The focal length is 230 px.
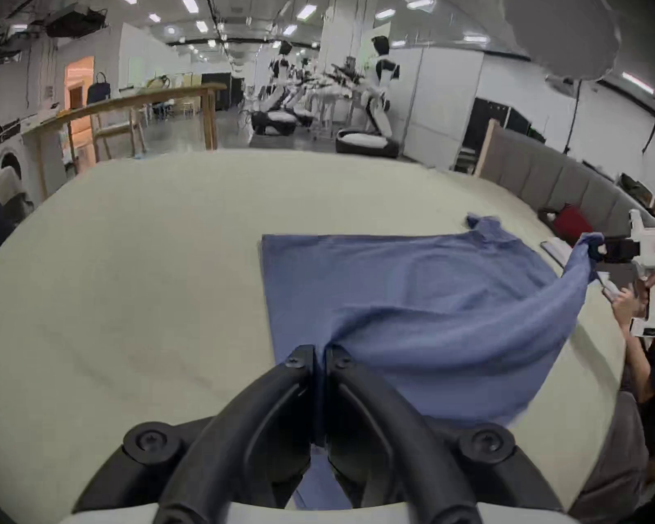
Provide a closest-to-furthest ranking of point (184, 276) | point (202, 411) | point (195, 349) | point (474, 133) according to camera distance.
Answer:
point (202, 411) → point (195, 349) → point (184, 276) → point (474, 133)

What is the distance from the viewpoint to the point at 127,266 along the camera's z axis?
25.7 centimetres

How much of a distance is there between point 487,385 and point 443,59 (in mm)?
3516

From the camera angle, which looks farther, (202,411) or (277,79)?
(277,79)

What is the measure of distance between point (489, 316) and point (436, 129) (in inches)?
122.66

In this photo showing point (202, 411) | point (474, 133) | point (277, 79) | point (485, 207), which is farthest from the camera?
point (474, 133)

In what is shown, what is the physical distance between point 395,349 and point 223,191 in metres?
0.476

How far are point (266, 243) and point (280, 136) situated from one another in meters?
3.514

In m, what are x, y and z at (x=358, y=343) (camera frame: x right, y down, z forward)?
(0.028, 0.073, 0.199)

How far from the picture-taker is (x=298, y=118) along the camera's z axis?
12.904 feet

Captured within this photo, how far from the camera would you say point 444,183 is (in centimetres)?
83.7

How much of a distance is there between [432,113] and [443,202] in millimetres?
2774

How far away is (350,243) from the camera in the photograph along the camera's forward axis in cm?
37.0

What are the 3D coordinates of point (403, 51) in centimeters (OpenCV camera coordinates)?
(120.9, -315.5, 242.2)

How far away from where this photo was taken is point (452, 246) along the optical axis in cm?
41.1

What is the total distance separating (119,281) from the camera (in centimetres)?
23.3

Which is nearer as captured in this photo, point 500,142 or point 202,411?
point 202,411

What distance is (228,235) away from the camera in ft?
1.153

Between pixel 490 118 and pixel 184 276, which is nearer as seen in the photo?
pixel 184 276

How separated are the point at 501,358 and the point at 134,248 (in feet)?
1.707

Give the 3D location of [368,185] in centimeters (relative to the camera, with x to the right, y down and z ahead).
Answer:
(11.9, -21.7, 63.6)

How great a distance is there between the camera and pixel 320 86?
3.534 meters

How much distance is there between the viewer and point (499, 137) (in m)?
0.940
